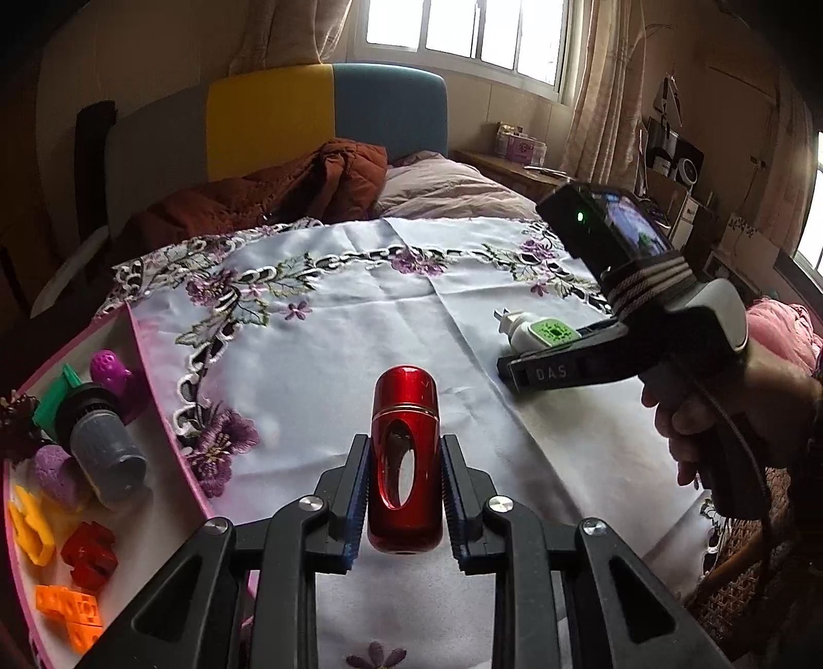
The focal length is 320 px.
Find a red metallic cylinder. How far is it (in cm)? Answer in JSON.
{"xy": [404, 417], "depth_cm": 10.9}
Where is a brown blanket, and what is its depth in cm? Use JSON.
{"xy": [333, 184], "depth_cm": 55.9}
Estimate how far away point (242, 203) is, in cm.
56.8
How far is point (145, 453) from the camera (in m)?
0.148
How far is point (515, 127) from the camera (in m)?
1.121
